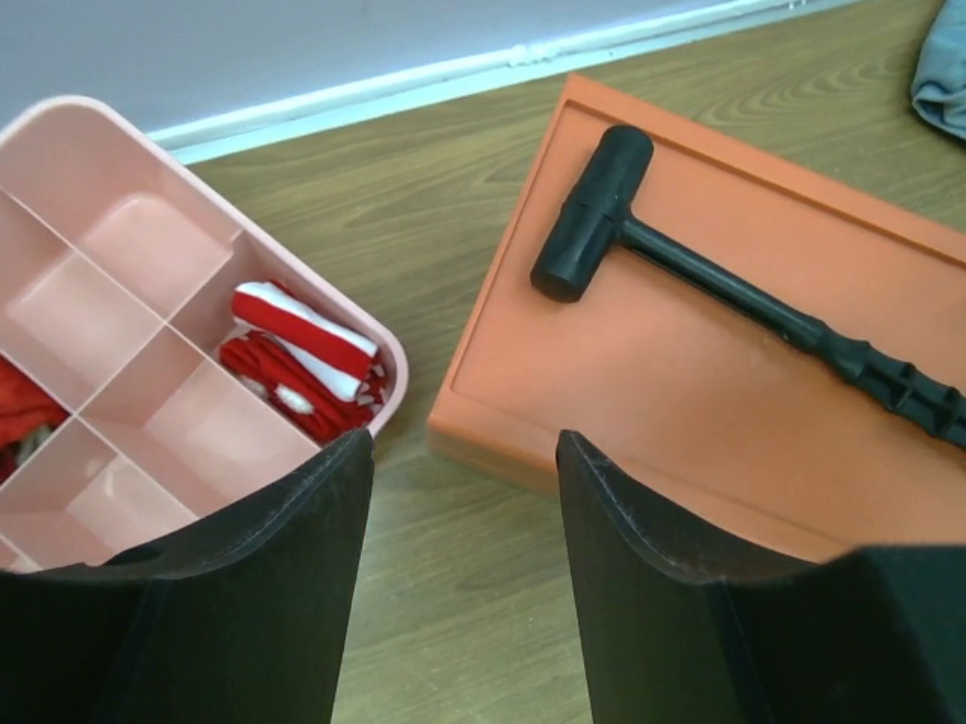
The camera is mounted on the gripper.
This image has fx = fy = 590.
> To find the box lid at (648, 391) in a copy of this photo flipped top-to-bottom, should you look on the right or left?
Right
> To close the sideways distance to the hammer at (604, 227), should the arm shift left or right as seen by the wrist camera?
Right
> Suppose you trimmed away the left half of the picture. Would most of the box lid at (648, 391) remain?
Yes
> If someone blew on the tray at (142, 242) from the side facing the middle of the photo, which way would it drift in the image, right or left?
Left
